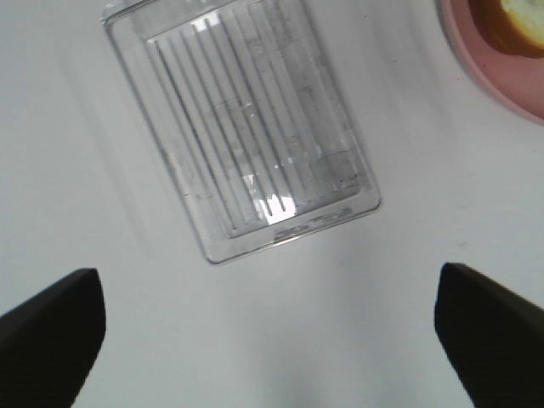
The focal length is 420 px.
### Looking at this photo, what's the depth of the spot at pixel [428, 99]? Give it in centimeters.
31.4 cm

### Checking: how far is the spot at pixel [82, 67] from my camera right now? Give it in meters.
0.334 m

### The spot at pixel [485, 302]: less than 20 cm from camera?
yes

